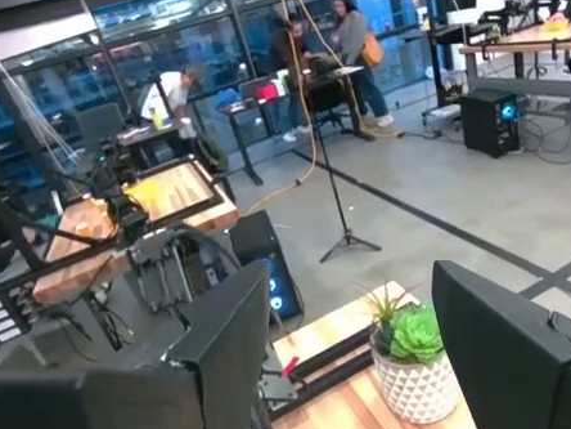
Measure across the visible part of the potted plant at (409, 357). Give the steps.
Real span ≈ 20.0 cm
Edges: (390, 297), (430, 422)
Span in pixels = sqrt((430 - 390)^2 + (422 - 297)^2) = 131 px
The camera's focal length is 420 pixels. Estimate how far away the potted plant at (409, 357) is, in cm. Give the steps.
Distance = focal length * real span / span in pixels = 420 * 20.0 / 131 = 64.1 cm
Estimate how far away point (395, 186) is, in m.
3.644
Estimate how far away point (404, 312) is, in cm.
66.0
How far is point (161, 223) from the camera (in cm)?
177.2
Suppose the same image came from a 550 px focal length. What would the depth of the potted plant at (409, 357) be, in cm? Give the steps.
Distance = focal length * real span / span in pixels = 550 * 20.0 / 131 = 84.0 cm
